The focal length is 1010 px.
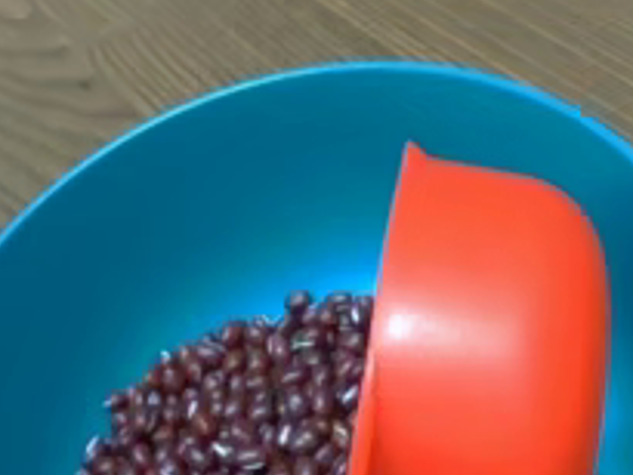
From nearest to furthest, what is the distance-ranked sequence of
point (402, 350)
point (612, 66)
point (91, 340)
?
point (402, 350)
point (91, 340)
point (612, 66)

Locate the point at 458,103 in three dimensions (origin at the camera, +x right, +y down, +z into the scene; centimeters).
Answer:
(3.3, -3.0, 22.8)

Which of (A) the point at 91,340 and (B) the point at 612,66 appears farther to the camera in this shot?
(B) the point at 612,66

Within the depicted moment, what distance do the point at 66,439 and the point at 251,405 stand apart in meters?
0.05

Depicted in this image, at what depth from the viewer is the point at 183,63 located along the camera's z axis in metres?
0.43

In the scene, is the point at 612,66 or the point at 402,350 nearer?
the point at 402,350

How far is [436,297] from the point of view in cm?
11.3

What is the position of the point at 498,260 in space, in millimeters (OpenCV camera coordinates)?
(21, 3, 116)

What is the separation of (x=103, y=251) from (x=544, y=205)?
149 mm

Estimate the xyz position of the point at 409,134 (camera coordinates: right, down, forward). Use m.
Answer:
(0.023, -0.025, 0.241)

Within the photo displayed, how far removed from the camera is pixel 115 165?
24.3 centimetres

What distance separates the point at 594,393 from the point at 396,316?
0.03 meters

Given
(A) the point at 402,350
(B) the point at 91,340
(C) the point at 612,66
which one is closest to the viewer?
(A) the point at 402,350

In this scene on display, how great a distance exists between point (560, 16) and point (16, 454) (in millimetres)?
260

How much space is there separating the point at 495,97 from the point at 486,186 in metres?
0.10

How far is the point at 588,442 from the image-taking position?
0.12m

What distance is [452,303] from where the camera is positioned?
0.371 feet

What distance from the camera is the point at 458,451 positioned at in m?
0.11

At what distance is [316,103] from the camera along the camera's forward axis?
0.795 feet

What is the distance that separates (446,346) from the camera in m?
0.11

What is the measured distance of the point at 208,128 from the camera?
24.6cm

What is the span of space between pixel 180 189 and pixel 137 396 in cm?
5.4
